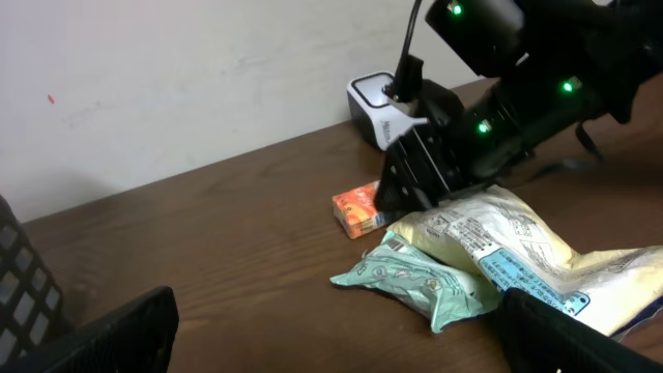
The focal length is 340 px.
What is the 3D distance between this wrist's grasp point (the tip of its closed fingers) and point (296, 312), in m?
0.212

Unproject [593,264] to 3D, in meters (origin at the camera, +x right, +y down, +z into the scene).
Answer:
(0.194, 0.058, 0.249)

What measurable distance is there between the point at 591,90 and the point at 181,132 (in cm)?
52.4

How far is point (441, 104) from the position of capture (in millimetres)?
297

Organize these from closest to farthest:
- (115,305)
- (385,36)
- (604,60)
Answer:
(604,60)
(115,305)
(385,36)

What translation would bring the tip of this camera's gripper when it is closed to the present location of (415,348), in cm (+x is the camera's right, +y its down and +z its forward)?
(6.2, 8.5, 15.1)

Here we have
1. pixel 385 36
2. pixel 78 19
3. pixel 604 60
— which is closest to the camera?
pixel 604 60

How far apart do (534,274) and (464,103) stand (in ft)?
1.494

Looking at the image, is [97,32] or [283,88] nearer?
[97,32]

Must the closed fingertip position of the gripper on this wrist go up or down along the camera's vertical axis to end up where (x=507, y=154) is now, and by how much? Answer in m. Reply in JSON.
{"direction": "up", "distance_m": 0.058}

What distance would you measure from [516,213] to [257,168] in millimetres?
375

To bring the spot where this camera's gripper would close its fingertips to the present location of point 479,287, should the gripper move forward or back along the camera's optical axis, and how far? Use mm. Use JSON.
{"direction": "forward", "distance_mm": 149}

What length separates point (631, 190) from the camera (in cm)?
34.5

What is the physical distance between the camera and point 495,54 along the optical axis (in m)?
0.214

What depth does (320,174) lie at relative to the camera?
481mm

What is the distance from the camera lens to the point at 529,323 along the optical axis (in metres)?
0.079

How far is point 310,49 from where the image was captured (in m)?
0.548

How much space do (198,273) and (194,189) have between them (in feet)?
0.631

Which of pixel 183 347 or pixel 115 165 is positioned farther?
pixel 115 165

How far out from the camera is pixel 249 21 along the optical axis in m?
0.503

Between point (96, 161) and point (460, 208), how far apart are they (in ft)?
1.741

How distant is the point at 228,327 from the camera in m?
0.289

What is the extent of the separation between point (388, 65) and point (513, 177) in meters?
0.316

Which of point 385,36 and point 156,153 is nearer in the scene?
point 156,153

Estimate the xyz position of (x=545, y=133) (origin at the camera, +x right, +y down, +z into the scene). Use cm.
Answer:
(14.4, -3.7, 22.7)

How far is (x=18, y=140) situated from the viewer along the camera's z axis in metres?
0.470

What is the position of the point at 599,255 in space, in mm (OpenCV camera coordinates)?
(205, 53, 257)
